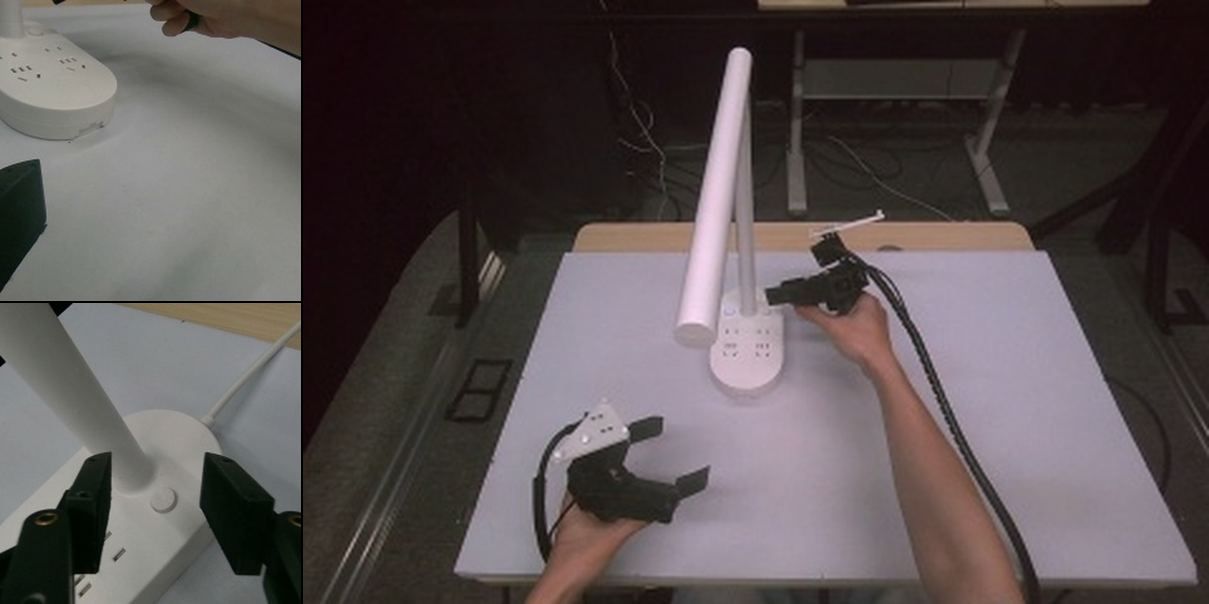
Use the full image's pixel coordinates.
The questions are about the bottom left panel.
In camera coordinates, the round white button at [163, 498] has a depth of 14 centimetres.
